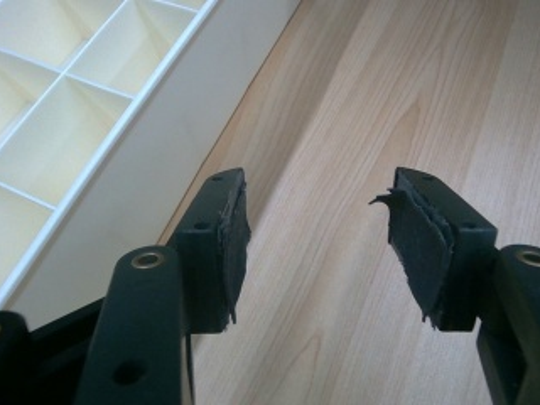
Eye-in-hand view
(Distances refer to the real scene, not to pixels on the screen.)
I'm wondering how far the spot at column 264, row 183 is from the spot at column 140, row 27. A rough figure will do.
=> 0.11 m
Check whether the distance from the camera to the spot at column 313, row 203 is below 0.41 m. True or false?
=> True
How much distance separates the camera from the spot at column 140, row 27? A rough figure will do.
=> 0.20 m
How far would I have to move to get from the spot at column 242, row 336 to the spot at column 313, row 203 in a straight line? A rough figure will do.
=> 0.07 m
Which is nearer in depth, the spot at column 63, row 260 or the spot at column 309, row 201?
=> The spot at column 63, row 260
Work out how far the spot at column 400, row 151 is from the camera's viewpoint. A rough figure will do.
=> 0.20 m
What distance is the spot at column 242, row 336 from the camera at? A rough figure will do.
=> 0.17 m
